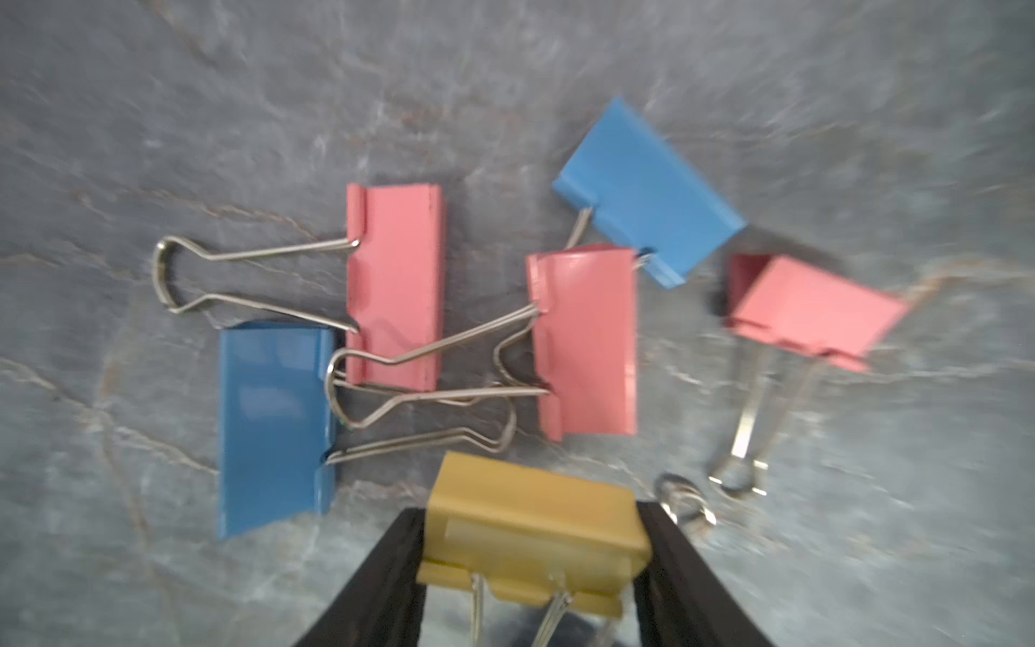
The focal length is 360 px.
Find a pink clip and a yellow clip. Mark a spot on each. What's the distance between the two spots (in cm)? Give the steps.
Pink clip: at (799, 308), depth ≈ 11.7 cm
Yellow clip: at (540, 531), depth ≈ 7.4 cm
Offset across the image ≈ 9.6 cm
Depth offset = 11.7 − 7.4 = 4.3 cm
Total distance = √(offset across the image² + depth offset²) = √(9.6² + 4.3²) = 10.5 cm
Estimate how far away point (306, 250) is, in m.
0.107
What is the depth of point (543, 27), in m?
0.112
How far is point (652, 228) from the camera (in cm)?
11.3
